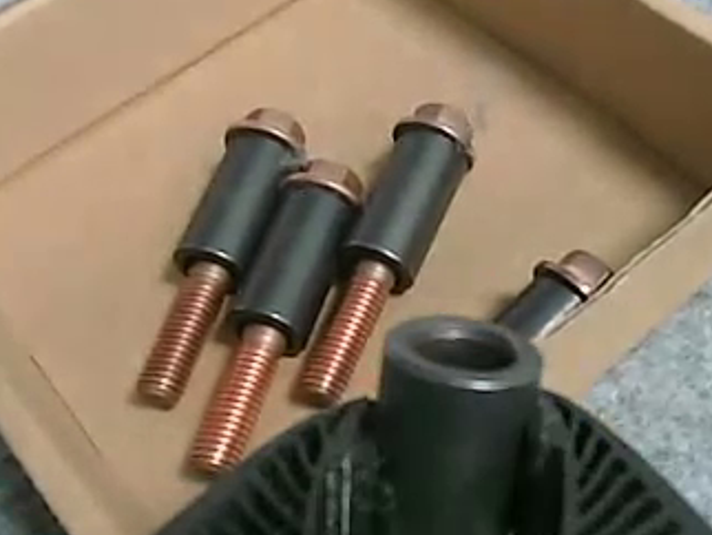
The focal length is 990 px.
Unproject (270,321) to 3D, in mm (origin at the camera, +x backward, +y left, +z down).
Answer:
(-207, 17, 11)

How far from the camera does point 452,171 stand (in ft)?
0.722

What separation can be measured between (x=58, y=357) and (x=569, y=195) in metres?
0.117

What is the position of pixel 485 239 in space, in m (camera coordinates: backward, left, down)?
(-0.222, -0.029, -0.006)

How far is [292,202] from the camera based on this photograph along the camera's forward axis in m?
0.220

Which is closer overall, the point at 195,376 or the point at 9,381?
the point at 9,381

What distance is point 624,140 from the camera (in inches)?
9.03

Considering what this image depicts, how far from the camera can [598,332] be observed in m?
0.178

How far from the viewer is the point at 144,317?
0.752 ft

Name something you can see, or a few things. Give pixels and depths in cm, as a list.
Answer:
- black sleeve [447, 476]: 11.6 cm

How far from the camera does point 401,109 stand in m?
0.251

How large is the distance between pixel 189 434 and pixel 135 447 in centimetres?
1.0

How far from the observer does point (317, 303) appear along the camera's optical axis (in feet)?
0.692

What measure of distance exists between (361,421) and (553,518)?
0.026m

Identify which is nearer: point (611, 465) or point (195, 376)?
point (611, 465)

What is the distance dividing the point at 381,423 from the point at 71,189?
0.524 ft

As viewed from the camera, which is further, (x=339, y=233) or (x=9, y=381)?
(x=339, y=233)

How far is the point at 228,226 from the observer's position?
0.220 metres
